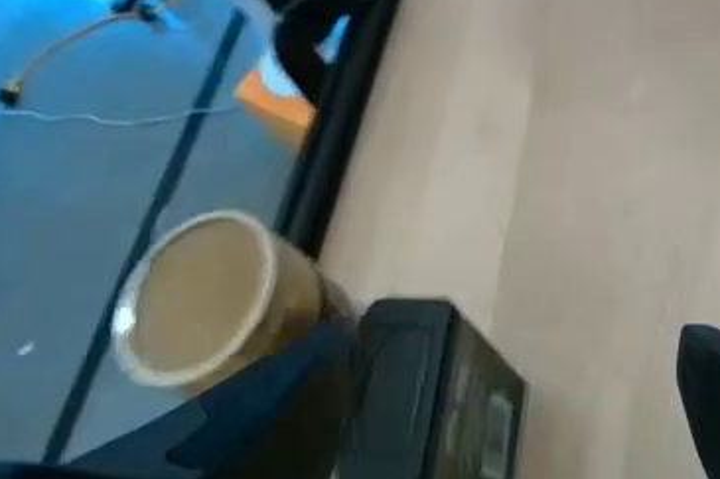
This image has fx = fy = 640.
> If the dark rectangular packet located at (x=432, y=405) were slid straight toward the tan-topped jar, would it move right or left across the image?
Left
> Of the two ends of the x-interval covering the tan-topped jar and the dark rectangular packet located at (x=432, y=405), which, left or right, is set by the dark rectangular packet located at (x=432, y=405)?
Right
